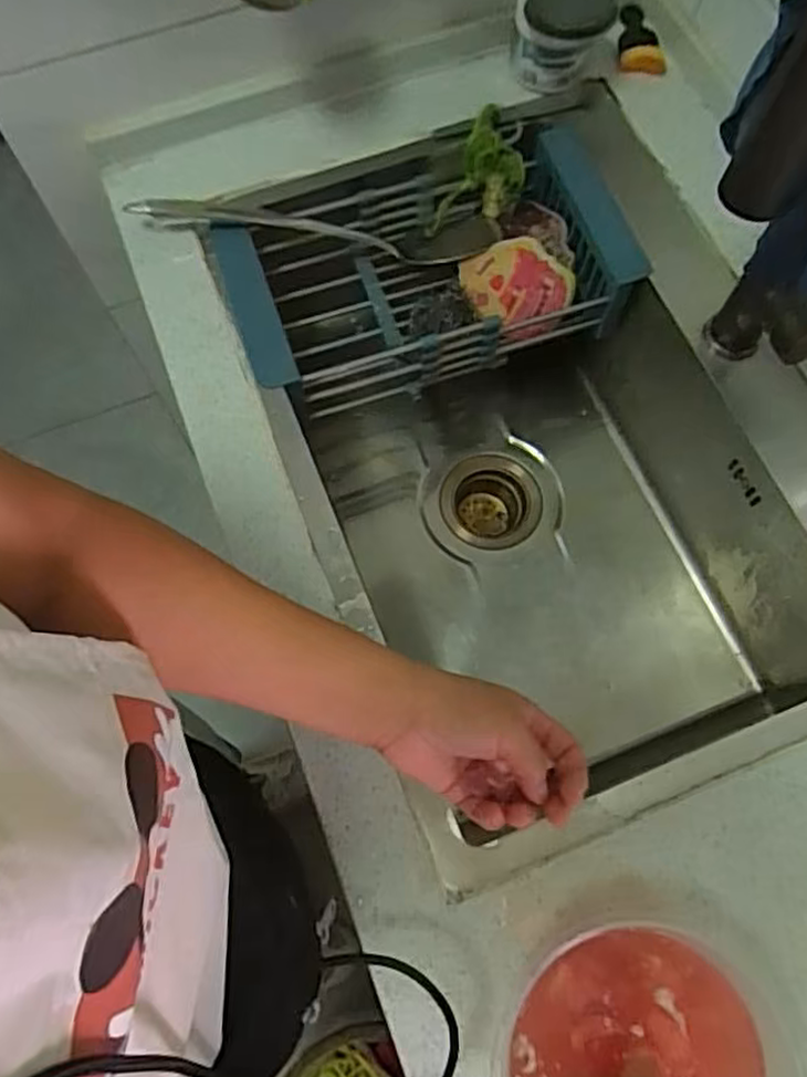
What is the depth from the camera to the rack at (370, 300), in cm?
74.7
